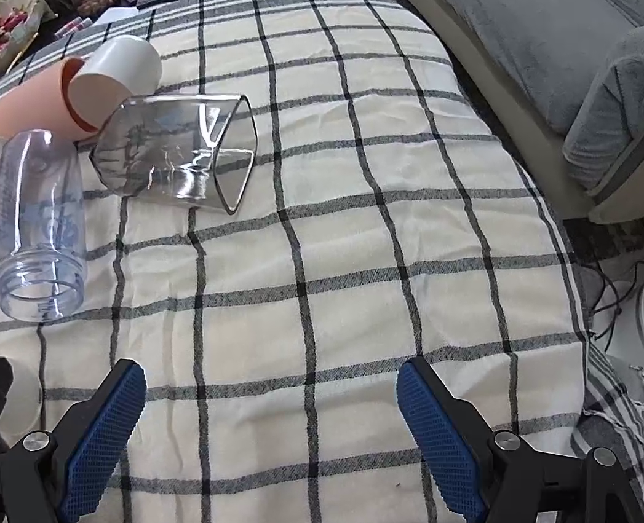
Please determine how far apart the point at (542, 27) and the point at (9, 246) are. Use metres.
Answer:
approximately 0.808 m
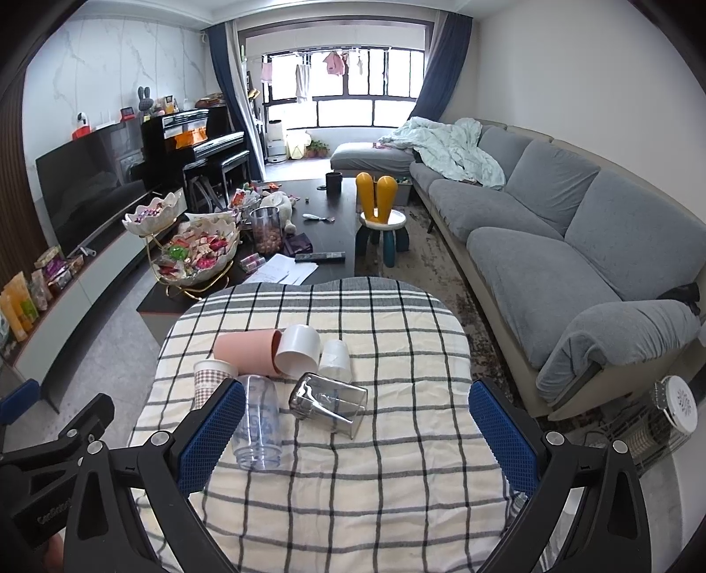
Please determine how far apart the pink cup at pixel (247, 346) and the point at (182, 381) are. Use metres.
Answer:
approximately 0.162 m
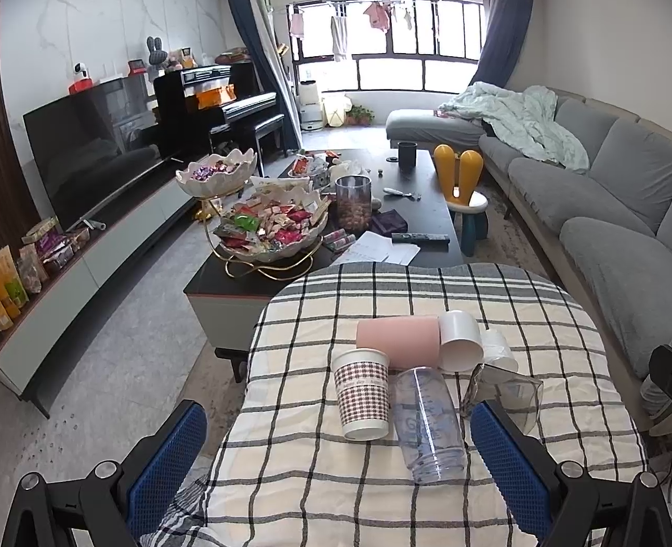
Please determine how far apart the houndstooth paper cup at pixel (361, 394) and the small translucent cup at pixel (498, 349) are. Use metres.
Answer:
approximately 0.197 m
